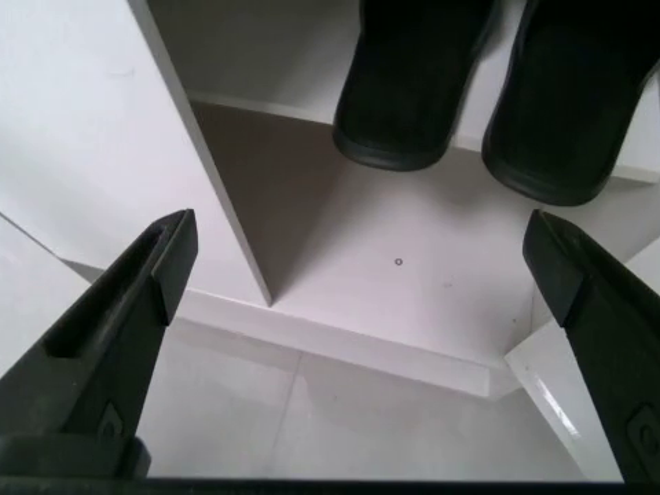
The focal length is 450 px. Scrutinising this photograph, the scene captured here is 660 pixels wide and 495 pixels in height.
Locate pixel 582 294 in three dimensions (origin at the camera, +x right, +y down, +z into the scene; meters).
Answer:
(0.058, 0.011, 0.102)

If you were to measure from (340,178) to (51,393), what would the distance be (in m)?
0.493

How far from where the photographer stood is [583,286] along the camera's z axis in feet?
0.332

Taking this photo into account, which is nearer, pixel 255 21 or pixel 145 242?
pixel 145 242

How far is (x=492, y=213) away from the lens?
512 mm

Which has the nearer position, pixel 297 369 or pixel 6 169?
pixel 6 169

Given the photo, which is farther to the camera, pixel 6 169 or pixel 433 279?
pixel 433 279

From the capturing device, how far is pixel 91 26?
0.201 metres

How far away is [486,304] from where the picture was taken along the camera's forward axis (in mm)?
475

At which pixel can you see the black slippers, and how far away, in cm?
(553, 103), 28.4 cm

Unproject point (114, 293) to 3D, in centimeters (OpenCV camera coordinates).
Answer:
(-4.6, 1.0, 9.6)

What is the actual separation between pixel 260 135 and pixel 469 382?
0.425 meters

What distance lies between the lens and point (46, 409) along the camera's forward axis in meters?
0.069

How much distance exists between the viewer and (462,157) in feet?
1.802

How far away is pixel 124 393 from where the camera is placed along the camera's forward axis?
0.291ft

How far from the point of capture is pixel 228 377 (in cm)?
60.8

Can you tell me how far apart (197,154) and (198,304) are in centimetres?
40.5

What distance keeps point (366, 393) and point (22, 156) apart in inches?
18.24
